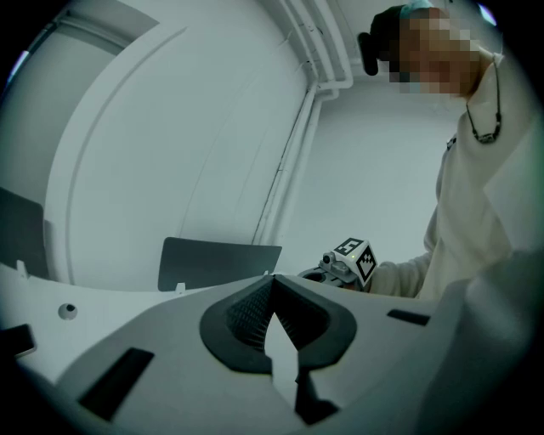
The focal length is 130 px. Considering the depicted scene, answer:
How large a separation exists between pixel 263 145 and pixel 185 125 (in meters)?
0.507

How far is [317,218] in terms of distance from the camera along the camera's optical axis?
1.012 m

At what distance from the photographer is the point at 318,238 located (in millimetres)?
979

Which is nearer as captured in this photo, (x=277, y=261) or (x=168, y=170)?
(x=168, y=170)

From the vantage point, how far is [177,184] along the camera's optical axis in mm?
458

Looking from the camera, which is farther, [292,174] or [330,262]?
[292,174]

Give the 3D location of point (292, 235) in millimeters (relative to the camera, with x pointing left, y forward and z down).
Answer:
(-182, 1075, 189)

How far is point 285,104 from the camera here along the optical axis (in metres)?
0.865

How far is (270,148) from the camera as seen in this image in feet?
2.829

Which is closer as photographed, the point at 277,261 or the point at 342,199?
the point at 342,199

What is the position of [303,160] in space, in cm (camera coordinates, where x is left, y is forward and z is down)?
(-28.1, 108.0, -47.9)

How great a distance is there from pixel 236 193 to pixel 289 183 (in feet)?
1.640

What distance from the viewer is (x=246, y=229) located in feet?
2.795

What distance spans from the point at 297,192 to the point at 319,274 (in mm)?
902

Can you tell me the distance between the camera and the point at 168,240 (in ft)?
1.229

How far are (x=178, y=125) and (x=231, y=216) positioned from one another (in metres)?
0.525

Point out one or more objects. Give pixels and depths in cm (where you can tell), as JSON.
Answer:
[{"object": "pale sleeve", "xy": [403, 276]}, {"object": "small round grommet", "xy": [65, 313]}, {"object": "dark divider panel", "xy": [216, 263], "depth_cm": 56.0}, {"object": "white desk", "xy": [127, 305]}]

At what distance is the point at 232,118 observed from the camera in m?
0.578
